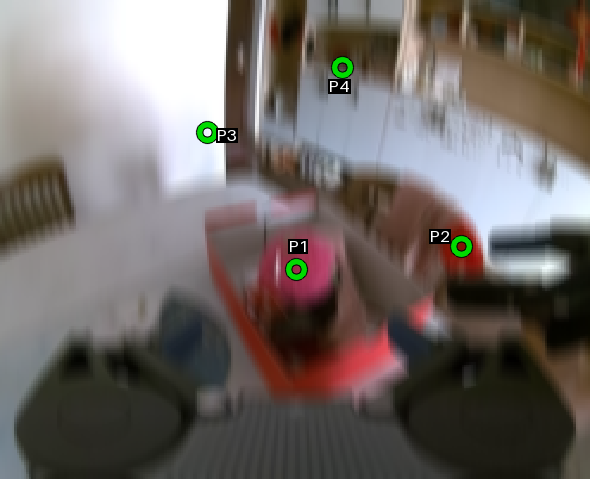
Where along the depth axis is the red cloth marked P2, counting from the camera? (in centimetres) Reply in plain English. Approximately 63.0 centimetres.
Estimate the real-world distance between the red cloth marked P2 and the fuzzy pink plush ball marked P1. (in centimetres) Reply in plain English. Around 51.4 centimetres, point to point.
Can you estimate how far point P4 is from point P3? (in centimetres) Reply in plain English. My estimate is 169.0 centimetres.
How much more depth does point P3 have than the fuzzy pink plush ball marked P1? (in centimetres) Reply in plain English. It's 105.9 centimetres farther away.
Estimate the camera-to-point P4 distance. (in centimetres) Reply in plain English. Maybe 233.9 centimetres.
